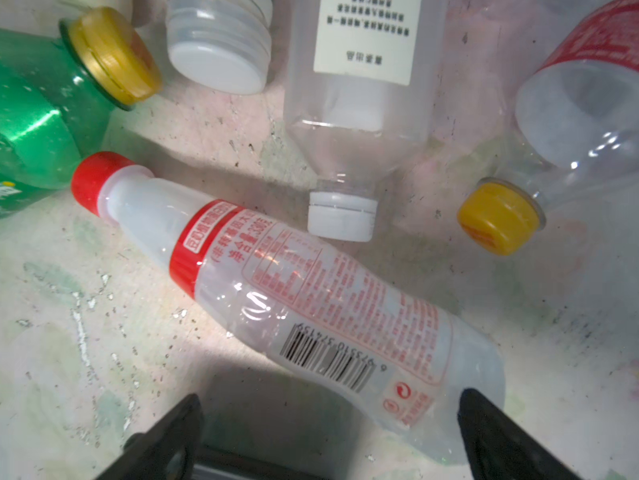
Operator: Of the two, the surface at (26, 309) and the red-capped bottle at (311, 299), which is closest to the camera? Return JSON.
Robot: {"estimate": "red-capped bottle at (311, 299)"}
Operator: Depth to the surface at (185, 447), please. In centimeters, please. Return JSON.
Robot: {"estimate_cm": 8.1}
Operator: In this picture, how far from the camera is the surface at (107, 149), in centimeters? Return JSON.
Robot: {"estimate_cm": 15.3}
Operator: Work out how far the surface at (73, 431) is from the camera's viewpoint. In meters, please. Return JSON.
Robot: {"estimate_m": 0.165}
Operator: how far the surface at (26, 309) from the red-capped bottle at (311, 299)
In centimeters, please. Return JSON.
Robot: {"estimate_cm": 17.7}
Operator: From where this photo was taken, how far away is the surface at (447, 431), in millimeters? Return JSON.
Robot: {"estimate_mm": 97}
